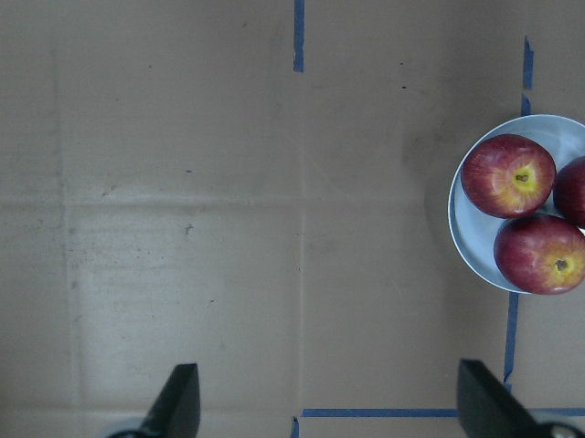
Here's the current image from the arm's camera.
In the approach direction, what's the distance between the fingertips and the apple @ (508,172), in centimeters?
roughly 22.6cm
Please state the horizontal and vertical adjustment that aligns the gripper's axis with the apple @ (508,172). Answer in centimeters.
17.6cm right, then 7.7cm up
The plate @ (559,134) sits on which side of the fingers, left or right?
right
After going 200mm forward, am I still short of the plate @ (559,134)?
yes
